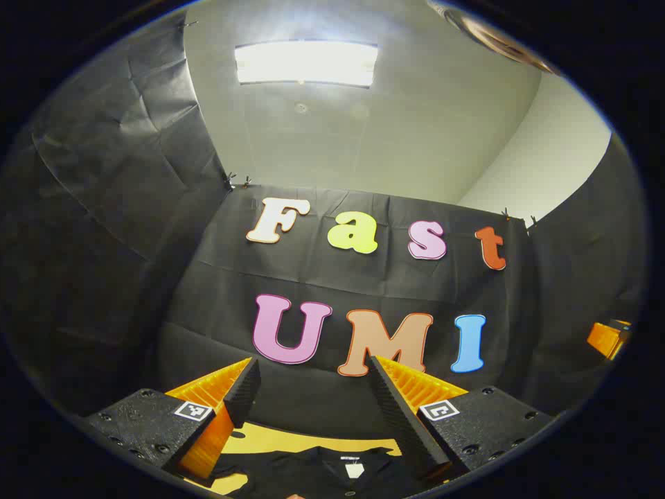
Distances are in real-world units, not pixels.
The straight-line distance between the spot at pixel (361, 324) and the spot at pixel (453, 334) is 36.1 cm.
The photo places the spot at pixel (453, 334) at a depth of 67.5 cm.
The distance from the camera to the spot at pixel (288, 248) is 96.3 cm.
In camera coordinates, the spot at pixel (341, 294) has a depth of 81.2 cm.
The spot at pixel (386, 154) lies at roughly 226.1 cm from the camera.
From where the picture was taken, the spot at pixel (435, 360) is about 64.1 cm away.
